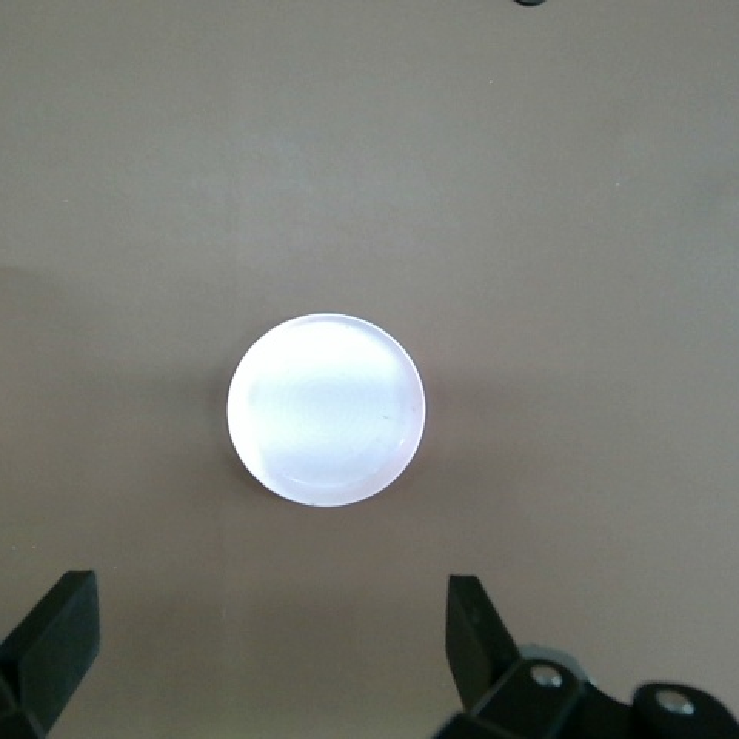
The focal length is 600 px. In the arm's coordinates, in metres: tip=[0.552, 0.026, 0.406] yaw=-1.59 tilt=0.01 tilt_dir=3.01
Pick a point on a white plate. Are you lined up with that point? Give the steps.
White plate: pixel (325, 393)
Where the gripper would land: (303, 380)
Offset right in the picture ≈ 0.021 m
Offset up in the picture ≈ -0.014 m
Picture right, in the arm's axes = (cos(yaw), sin(yaw)) = (cos(-1.59), sin(-1.59)) = (-0.019, -1.000)
Picture up, in the arm's axes = (-sin(yaw), cos(yaw)) = (1.000, -0.019)
Move = offset right × picture right + offset up × picture up = 0.021 × (-0.019, -1.000) + (-0.014) × (1.000, -0.019) = (-0.014, -0.021) m
New position = tip + move = (0.552, 0.026) + (-0.014, -0.021) = (0.538, 0.005) m
Length of the move = √((-0.014)² + (-0.021)²) = 0.025 m
Lined up (within 0.02 m)? 0.025 ≥ 0.02, so no
